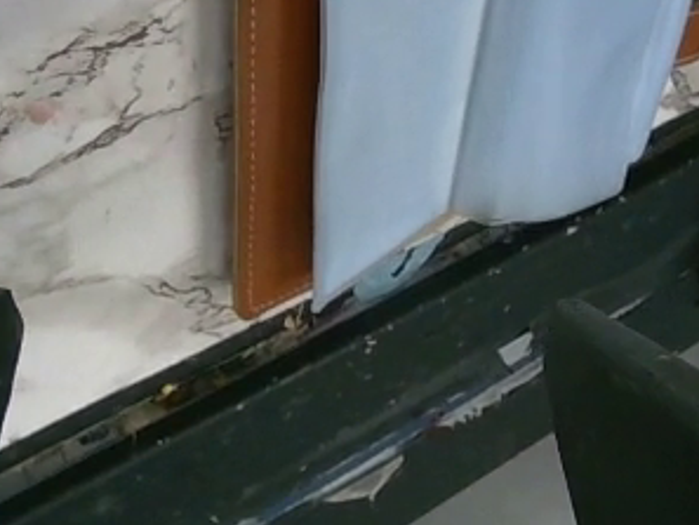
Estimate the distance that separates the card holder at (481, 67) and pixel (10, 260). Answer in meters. 0.128
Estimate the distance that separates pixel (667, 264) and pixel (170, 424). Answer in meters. 0.227
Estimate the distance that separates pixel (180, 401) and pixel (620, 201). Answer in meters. 0.179
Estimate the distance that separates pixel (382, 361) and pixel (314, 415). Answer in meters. 0.029
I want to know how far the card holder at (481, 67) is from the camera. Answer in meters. 0.243
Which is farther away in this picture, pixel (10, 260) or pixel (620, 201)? pixel (620, 201)
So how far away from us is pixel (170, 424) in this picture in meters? 0.279
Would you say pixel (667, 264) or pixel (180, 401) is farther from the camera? pixel (667, 264)
